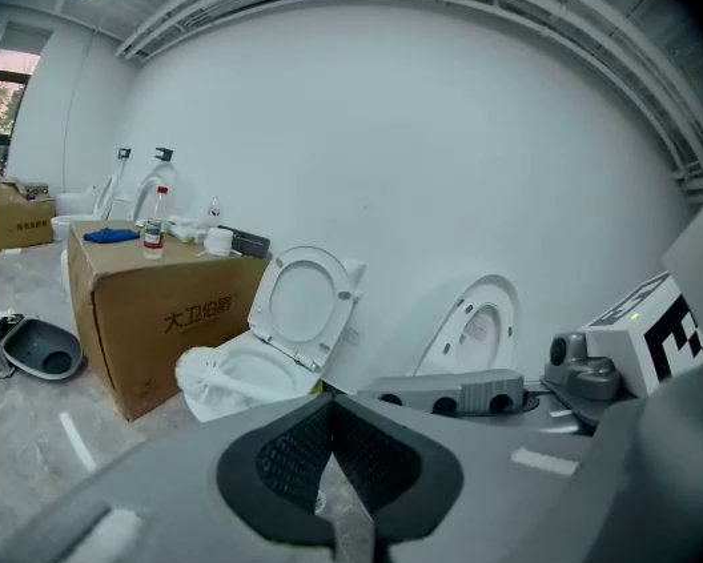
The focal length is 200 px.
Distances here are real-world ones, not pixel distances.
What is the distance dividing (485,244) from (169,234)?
4.678 ft

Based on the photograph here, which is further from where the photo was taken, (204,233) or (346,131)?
(346,131)

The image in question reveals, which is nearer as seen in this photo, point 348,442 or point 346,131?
point 348,442

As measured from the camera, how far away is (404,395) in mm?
100

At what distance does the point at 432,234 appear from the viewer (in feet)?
2.86

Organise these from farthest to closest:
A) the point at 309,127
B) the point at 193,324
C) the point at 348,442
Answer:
the point at 309,127 > the point at 193,324 > the point at 348,442

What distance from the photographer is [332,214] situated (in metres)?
0.94

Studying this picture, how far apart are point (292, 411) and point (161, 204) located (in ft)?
2.33

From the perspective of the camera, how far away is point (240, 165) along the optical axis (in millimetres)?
1003

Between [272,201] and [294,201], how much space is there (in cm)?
13.6

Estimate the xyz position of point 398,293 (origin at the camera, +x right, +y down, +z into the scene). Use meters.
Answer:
(0.220, 0.054, 0.930)

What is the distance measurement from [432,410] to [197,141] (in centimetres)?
184.2

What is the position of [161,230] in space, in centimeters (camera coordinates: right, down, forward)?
(-56.2, -16.8, 44.9)

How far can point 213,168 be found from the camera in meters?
1.04

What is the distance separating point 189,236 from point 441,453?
3.326 ft

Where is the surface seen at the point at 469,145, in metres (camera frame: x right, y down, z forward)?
(0.547, -0.626, 0.783)

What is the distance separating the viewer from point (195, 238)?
724 mm

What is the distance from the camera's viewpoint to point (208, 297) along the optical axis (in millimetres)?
688

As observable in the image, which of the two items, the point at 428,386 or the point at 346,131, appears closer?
the point at 428,386

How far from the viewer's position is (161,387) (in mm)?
536

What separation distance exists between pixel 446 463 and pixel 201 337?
96.6 cm

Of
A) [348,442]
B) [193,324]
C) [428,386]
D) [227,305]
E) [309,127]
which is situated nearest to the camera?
[348,442]

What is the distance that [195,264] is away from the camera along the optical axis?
0.57 m
